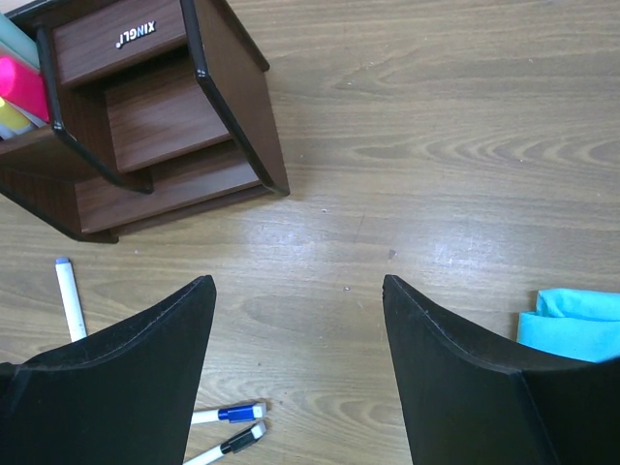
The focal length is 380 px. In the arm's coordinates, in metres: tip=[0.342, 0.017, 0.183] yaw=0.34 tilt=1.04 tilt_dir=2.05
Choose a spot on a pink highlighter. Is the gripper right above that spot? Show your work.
Pink highlighter: pixel (22, 87)
Where the gripper would land: (354, 289)
Error right in the picture ≈ -0.173 m
Error up in the picture ≈ 0.119 m
Picture right, in the arm's axes = (cos(yaw), sin(yaw)) = (cos(0.34), sin(0.34)) = (0.943, 0.333)
Picture up, in the arm's axes = (-sin(yaw), cos(yaw)) = (-0.333, 0.943)
Move = error right × picture right + error up × picture up = -0.173 × (0.943, 0.333) + 0.119 × (-0.333, 0.943) = (-0.203, 0.055) m
New position = tip + move = (0.342, 0.017) + (-0.203, 0.055) = (0.139, 0.072) m
Length of the move = √((-0.203)² + 0.055²) = 0.210 m
Lined up (within 0.02 m)? 0.210 ≥ 0.02, so no
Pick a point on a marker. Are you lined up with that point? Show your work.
Marker: pixel (74, 315)
Where the gripper would land: (354, 289)
Error right in the picture ≈ -0.270 m
Error up in the picture ≈ -0.021 m
Picture right, in the arm's axes = (cos(yaw), sin(yaw)) = (cos(0.34), sin(0.34)) = (0.943, 0.333)
Picture up, in the arm's axes = (-sin(yaw), cos(yaw)) = (-0.333, 0.943)
Move = error right × picture right + error up × picture up = -0.270 × (0.943, 0.333) + (-0.021) × (-0.333, 0.943) = (-0.248, -0.110) m
New position = tip + move = (0.342, 0.017) + (-0.248, -0.110) = (0.094, -0.093) m
Length of the move = √((-0.248)² + (-0.110)²) = 0.271 m
Lined up (within 0.02 m)? 0.271 ≥ 0.02, so no
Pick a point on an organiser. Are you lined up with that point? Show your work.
Organiser: pixel (160, 135)
Where the gripper would land: (354, 289)
Error right in the picture ≈ -0.122 m
Error up in the picture ≈ 0.108 m
Picture right, in the arm's axes = (cos(yaw), sin(yaw)) = (cos(0.34), sin(0.34)) = (0.943, 0.333)
Picture up, in the arm's axes = (-sin(yaw), cos(yaw)) = (-0.333, 0.943)
Move = error right × picture right + error up × picture up = -0.122 × (0.943, 0.333) + 0.108 × (-0.333, 0.943) = (-0.151, 0.061) m
New position = tip + move = (0.342, 0.017) + (-0.151, 0.061) = (0.191, 0.078) m
Length of the move = √((-0.151)² + 0.061²) = 0.163 m
Lined up (within 0.02 m)? 0.163 ≥ 0.02, so no
